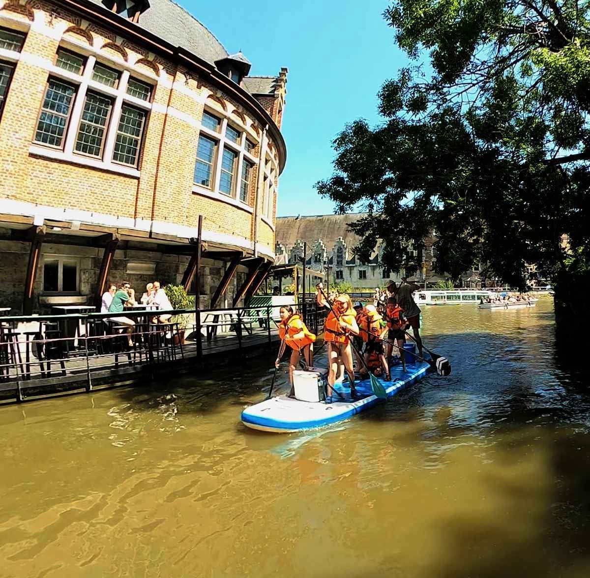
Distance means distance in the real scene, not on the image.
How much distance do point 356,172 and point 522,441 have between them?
691 centimetres

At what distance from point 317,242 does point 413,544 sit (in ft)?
230

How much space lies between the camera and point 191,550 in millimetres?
3498

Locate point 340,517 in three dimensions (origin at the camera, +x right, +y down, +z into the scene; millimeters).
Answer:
(425, 2139, 3984)

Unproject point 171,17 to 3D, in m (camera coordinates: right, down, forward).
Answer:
(-4.79, -10.54, 16.58)

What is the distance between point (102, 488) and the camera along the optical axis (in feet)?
15.0

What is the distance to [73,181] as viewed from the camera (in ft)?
37.3

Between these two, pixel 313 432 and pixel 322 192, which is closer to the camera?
pixel 313 432

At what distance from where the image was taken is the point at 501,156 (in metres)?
9.08

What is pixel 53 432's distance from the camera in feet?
20.4

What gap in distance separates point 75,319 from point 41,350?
101 centimetres

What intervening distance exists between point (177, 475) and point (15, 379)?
484 cm

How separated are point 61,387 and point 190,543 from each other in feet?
18.6

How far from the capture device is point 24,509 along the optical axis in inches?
164

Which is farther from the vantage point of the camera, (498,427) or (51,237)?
(51,237)

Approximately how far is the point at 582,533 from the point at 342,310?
15.1ft

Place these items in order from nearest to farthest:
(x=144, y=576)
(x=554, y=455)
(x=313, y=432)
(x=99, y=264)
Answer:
(x=144, y=576), (x=554, y=455), (x=313, y=432), (x=99, y=264)

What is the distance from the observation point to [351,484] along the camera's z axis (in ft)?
15.1

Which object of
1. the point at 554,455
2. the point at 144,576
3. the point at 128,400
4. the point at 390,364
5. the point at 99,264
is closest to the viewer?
the point at 144,576

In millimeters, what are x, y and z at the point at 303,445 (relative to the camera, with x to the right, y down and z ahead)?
(109, 2107, 5754)

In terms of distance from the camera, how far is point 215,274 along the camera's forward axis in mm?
16609

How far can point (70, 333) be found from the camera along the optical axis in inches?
393

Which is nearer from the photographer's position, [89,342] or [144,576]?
[144,576]
